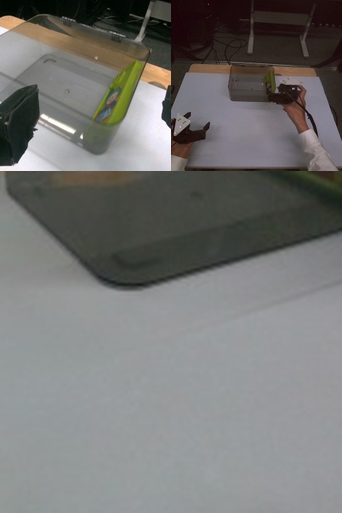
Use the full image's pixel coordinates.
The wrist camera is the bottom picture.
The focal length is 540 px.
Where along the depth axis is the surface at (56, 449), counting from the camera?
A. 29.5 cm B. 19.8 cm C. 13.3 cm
B
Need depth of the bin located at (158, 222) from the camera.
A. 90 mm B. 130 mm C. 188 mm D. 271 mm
D
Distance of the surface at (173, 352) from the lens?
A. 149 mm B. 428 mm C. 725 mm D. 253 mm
D
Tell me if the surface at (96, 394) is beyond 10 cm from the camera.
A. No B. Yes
B
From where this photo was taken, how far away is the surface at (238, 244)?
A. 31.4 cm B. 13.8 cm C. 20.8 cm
A
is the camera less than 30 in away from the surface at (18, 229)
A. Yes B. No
A
